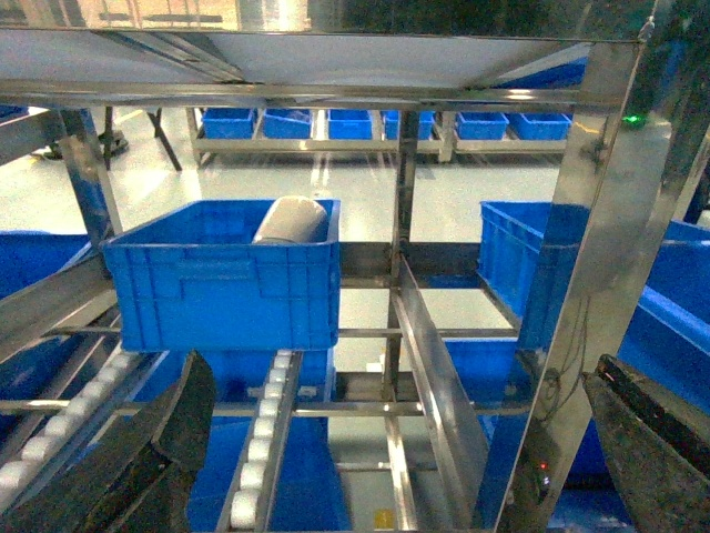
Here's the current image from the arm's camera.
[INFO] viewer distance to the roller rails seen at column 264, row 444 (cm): 48.4
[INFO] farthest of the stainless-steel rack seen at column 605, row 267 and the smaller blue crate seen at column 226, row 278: smaller blue crate
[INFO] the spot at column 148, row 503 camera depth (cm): 7.2
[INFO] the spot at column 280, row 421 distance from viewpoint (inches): 21.1
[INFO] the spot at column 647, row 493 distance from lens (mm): 85
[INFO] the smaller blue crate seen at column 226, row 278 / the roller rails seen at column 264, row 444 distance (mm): 233
